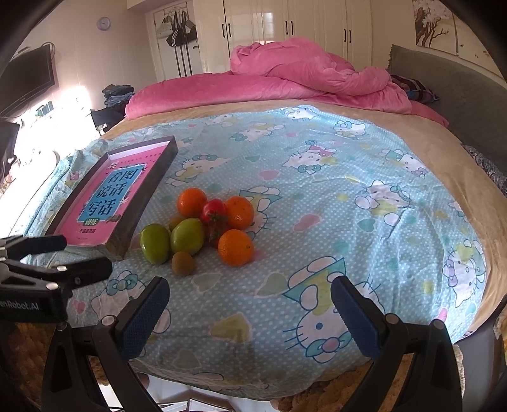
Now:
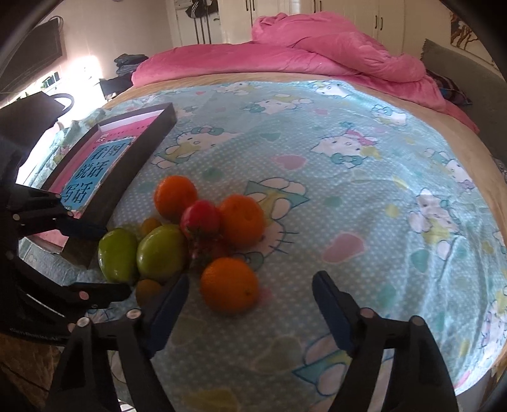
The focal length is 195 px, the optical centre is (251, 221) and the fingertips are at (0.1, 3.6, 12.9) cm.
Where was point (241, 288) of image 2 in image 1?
[244, 245]
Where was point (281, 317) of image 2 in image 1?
[270, 263]
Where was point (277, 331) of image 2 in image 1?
[268, 271]
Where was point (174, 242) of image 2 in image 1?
[197, 227]
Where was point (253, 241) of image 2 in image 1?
[248, 224]
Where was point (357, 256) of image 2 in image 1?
[316, 225]
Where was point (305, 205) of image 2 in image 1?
[280, 200]
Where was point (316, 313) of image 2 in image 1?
[292, 258]
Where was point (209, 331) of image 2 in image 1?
[225, 278]
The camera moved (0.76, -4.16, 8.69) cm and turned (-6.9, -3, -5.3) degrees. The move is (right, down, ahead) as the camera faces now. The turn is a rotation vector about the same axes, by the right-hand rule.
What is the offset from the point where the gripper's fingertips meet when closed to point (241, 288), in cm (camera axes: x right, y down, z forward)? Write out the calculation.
Match in image 1: (244, 245)
Lens distortion: small
Without the rotation = (244, 245) rotated by (6.9, 3, 5.3) degrees = (253, 221)
Shift in y = 221 - 288 = -67 px
Pixels from centre = 221 - 221 = 0 px
Depth = (focal length × move down - pixels from centre × move ahead) / shift = (195 × (-4.16) - 0 × 8.69) / (-67) = (-811.2 - 0) / (-67) = -811.2 / (-67) = 12.1 cm
Right of the camera = (x - centre x) × depth / focal length = (241 - 251) × 12.1 / 195 = -0.6 cm
Down from the camera = (y - centre y) × depth / focal length = (288 - 221) × 12.1 / 195 = 4.2 cm
Offset = (right, down, depth) - fingertips = (-0.6, 4.2, 12.1) - (0.1, 3.6, 12.9) = (-0.7, 0.6, -0.8) cm
Would closing now pinch that exact spot? yes
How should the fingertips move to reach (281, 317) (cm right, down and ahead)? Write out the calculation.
Match in image 1: (270, 263)
Lens distortion: too large to triangulate
Depth ≈ 11.6 cm
Right of the camera ≈ 1.9 cm
Down from the camera ≈ 6.3 cm
Offset = (right, down, depth) - fingertips = (1.9, 6.3, 11.6) - (0.1, 3.6, 12.9) = (1.8, 2.7, -1.3) cm
Would closing now pinch that exact spot? no
